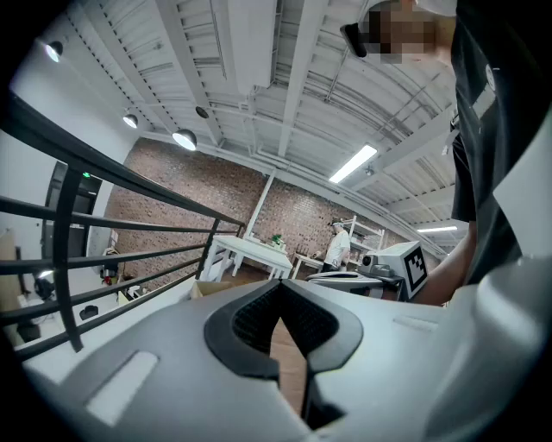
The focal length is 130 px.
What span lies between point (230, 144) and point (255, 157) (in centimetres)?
109.2

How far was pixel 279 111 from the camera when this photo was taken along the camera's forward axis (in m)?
1.93

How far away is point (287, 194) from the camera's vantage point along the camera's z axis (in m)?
3.28

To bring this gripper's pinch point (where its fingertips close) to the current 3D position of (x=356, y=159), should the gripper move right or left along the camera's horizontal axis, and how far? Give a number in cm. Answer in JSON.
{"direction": "right", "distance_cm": 114.0}

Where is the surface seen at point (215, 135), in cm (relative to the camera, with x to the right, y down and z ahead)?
(-158.8, -209.8, 282.0)

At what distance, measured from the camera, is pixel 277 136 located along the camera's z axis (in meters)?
2.58

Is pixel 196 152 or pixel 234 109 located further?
pixel 196 152

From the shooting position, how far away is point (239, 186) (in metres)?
3.16

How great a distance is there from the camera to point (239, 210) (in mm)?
3086

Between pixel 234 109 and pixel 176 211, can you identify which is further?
pixel 176 211

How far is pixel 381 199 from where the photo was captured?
320.6cm

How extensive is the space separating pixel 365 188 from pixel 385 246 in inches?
79.00

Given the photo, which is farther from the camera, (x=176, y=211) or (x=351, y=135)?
(x=176, y=211)

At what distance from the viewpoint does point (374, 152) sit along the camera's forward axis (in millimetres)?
1351

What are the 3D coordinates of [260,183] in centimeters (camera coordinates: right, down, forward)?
(-42.2, -88.3, 323.2)

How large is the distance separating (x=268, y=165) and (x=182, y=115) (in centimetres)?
286.8

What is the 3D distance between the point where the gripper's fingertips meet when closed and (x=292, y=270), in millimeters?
3158

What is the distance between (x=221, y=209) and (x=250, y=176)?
110.8 centimetres

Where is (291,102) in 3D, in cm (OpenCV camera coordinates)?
(19.6, -158.1, 142.7)

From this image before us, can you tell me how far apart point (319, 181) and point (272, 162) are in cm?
122.1

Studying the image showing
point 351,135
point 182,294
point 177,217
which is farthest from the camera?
point 177,217

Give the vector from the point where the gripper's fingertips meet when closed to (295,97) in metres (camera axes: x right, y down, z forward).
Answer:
(0.225, -1.638, 1.224)

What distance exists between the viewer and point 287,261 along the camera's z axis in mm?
1354

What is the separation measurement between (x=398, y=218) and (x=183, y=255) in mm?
6099

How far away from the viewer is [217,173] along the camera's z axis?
3.13 metres

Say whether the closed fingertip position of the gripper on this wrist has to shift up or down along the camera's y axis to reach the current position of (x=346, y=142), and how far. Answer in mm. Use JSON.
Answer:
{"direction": "up", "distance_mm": 1445}

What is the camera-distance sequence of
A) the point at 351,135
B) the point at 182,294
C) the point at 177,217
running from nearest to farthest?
the point at 182,294 < the point at 351,135 < the point at 177,217
